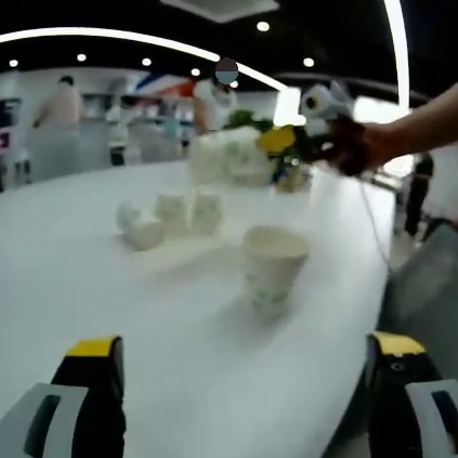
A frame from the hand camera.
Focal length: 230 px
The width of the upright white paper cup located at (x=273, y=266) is 5.7 centimetres.
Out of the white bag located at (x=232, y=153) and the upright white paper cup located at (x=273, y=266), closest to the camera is the upright white paper cup.
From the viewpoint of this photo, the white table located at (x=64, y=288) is 24.8 centimetres away.
